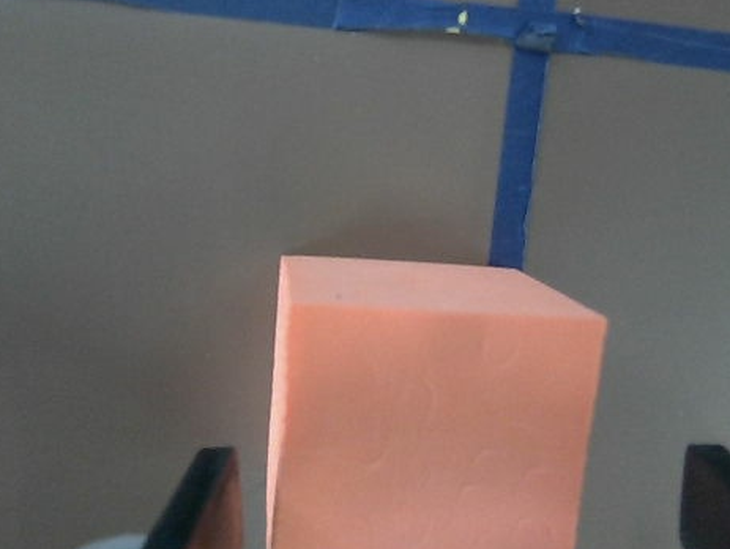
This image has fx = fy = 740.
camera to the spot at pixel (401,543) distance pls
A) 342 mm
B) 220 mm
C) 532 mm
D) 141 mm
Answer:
D) 141 mm
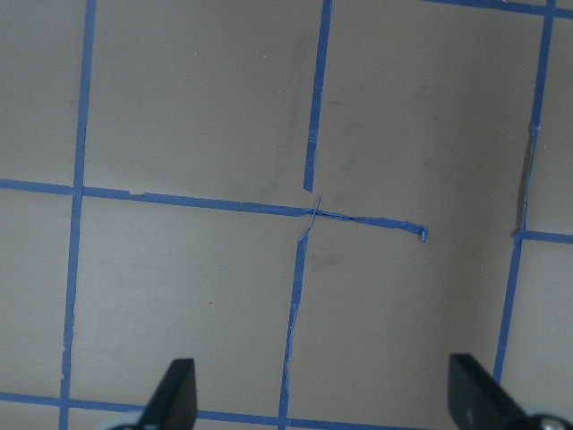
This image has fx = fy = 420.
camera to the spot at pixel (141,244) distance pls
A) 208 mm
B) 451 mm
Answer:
B) 451 mm
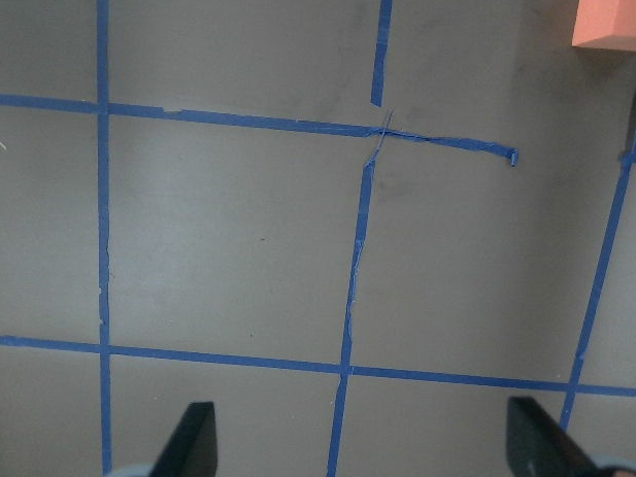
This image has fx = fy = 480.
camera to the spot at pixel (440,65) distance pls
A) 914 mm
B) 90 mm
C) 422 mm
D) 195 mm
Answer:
C) 422 mm
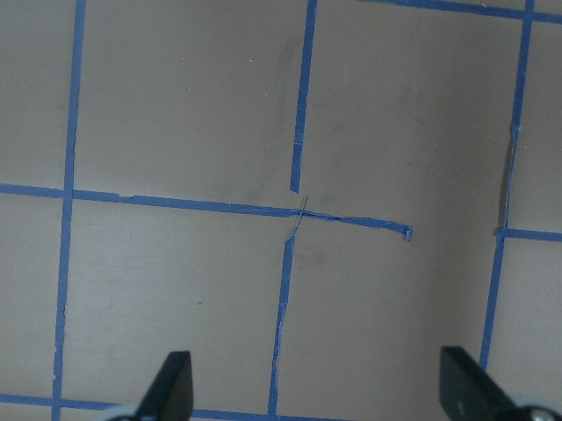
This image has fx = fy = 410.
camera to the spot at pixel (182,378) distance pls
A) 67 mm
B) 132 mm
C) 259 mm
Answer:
B) 132 mm
